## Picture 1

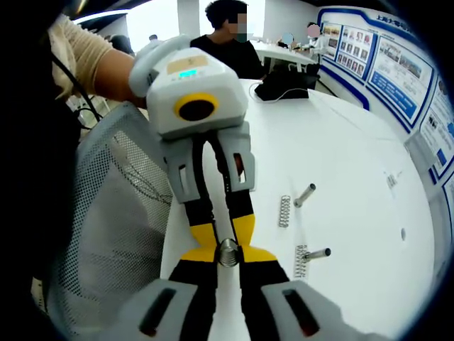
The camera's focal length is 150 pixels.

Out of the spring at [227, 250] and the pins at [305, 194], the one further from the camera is the pins.
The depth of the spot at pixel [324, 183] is 263 mm.
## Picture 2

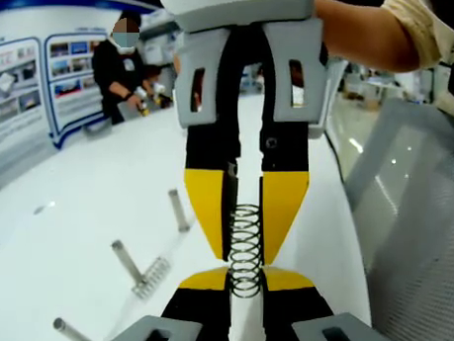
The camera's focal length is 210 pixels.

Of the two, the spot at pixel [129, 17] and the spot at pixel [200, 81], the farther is the spot at pixel [129, 17].
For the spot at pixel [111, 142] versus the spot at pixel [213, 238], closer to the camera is the spot at pixel [213, 238].
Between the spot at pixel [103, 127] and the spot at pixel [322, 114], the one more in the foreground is the spot at pixel [322, 114].
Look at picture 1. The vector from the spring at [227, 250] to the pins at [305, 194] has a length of 154 mm.
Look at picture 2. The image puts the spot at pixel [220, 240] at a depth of 99 mm.
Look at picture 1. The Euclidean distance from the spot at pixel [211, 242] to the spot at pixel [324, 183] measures 256 mm.
